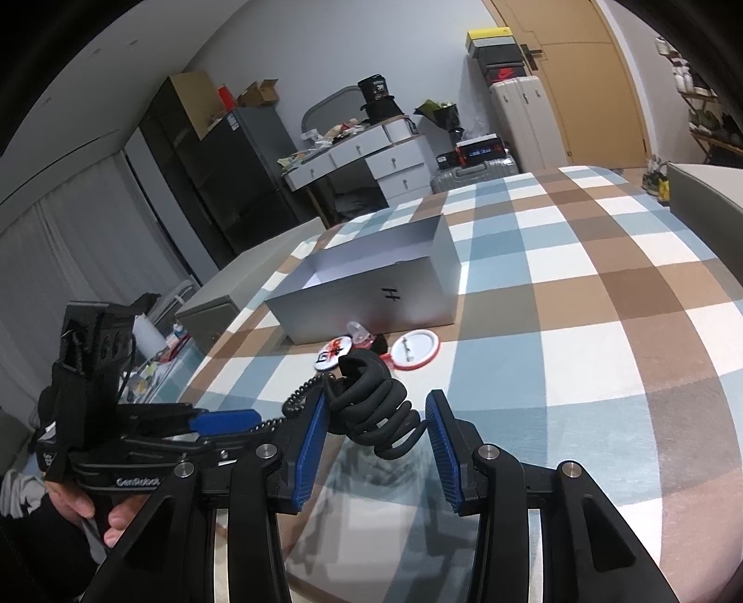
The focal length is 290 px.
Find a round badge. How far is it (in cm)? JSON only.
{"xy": [416, 348], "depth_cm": 22.1}
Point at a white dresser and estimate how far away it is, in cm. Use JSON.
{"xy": [400, 162], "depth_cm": 150.8}
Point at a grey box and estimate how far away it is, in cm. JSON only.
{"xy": [393, 279], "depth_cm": 21.7}
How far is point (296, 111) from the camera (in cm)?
178.3
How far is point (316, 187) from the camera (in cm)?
203.1
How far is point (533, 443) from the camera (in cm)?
12.4
